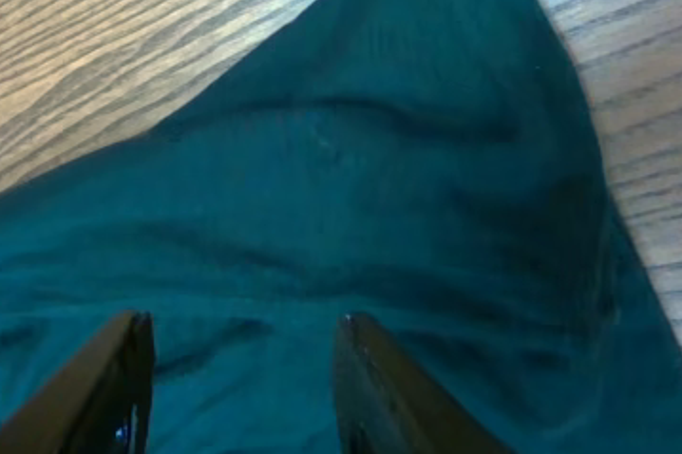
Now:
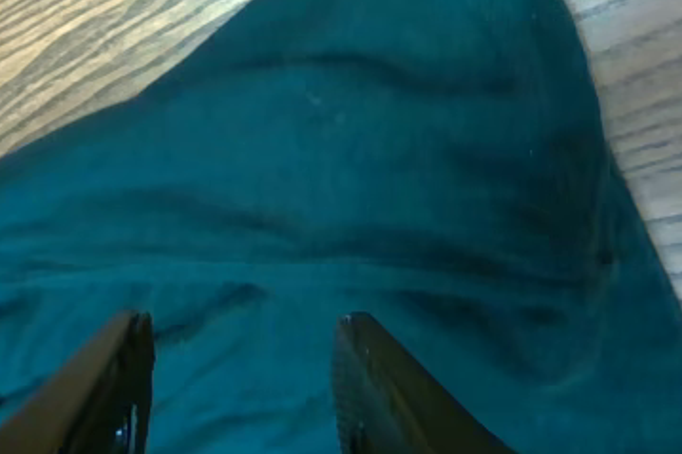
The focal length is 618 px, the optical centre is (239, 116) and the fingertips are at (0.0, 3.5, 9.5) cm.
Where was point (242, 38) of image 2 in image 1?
[253, 78]
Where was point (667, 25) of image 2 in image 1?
[667, 78]
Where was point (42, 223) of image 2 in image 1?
[51, 253]
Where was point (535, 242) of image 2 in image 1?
[538, 285]
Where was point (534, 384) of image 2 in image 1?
[537, 428]
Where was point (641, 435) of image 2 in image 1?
out of view
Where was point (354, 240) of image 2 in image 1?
[359, 279]
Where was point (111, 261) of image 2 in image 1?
[118, 294]
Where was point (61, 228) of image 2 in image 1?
[70, 259]
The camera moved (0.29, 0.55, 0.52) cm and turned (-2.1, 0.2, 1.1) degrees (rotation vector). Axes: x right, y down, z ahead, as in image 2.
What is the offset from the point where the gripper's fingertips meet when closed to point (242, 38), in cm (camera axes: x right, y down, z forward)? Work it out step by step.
Same point in image 1: (253, 78)
Lens distortion: small
Corrected for the turn = (253, 78) rotated by (2.1, -0.2, -1.1) degrees = (250, 55)
Shift in y = 55 - 38 = 17 px
Pixels from centre = 55 - 116 = -61 px
Depth = (focal length * move down - pixels from centre * move ahead) / shift = (618 * 0.55 - (-61) * 0.52) / 17 = (339.9 - (-31.72)) / 17 = 371.62 / 17 = 21.9 cm
Right of the camera = (x - centre x) * depth / focal length = (242 - 239) * 21.9 / 618 = 0.1 cm
Down from the camera = (y - centre y) * depth / focal length = (38 - 116) * 21.9 / 618 = -2.8 cm
Offset = (right, down, depth) - fingertips = (0.1, -2.8, 21.9) - (0.0, 3.5, 9.5) = (0.1, -6.3, 12.4) cm
Would the fingertips close on that exact spot? no
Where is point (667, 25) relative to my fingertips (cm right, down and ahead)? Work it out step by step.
Same point in image 1: (667, 78)
Lens distortion: small
Corrected for the turn = (667, 78) rotated by (2.1, -0.2, -1.1) degrees = (664, 47)
Shift in y = 47 - 25 = 22 px
Pixels from centre = 47 - 116 = -69 px
Depth = (focal length * move down - pixels from centre * move ahead) / shift = (618 * 0.55 - (-69) * 0.52) / 22 = (339.9 - (-35.88)) / 22 = 375.78 / 22 = 17.1 cm
Right of the camera: about 12.0 cm
Down from the camera: about -2.6 cm
Offset = (right, down, depth) - fingertips = (12.0, -2.6, 17.1) - (0.0, 3.5, 9.5) = (12.0, -6.1, 7.6) cm
Would the fingertips close on that exact spot? no
